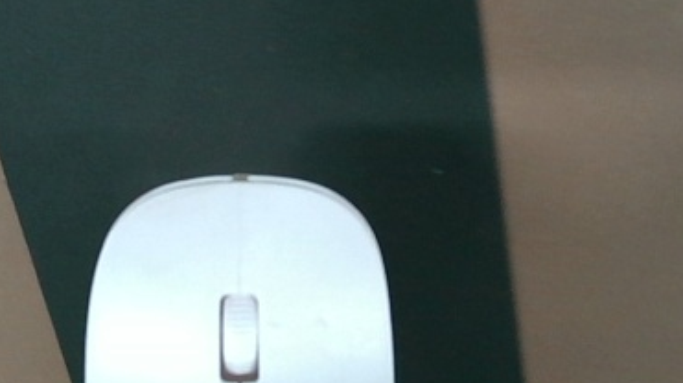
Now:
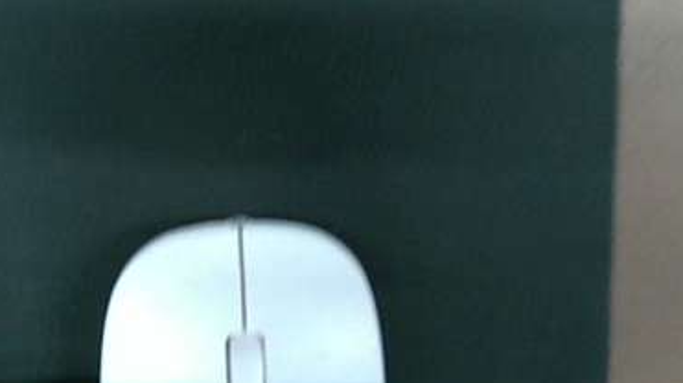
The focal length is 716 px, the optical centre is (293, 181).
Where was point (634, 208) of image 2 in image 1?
[499, 20]
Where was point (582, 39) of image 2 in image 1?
out of view
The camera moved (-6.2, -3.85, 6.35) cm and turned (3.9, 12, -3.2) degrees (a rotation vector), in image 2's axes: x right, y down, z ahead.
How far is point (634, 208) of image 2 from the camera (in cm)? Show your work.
Same point in image 1: (499, 20)
Lens distortion: small
Corrected for the turn = (499, 20) rotated by (-3.9, -12, 3.2) degrees = (349, 83)
Parallax in x = 349 - 634 = -285 px
Pixels from centre = 349 - 293 = 56 px
Depth = (focal length * move right - pixels from centre * move ahead) / parallax = (716 * (-6.2) - 56 * 6.35) / (-285) = (-4439.2 - 355.6) / (-285) = -4794.8 / (-285) = 16.8 cm
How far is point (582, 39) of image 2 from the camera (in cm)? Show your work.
Same point in image 1: out of view, so can't triangulate
Depth ≈ 15.7 cm
